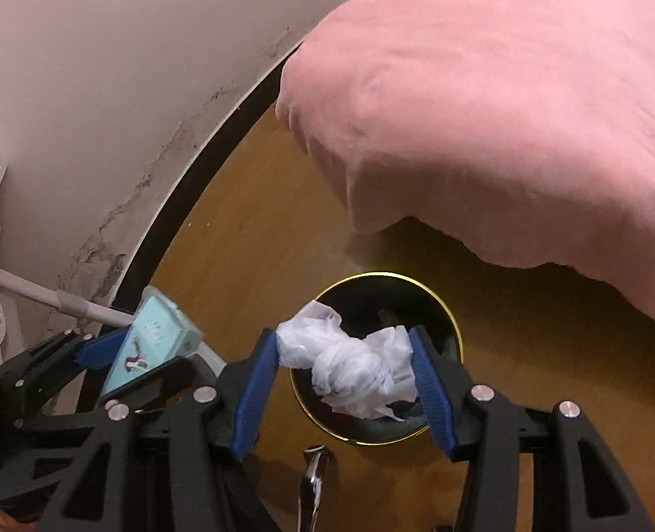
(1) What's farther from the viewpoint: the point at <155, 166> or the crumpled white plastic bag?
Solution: the point at <155, 166>
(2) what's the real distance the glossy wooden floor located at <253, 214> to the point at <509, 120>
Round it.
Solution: approx. 73cm
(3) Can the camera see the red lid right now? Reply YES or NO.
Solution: NO
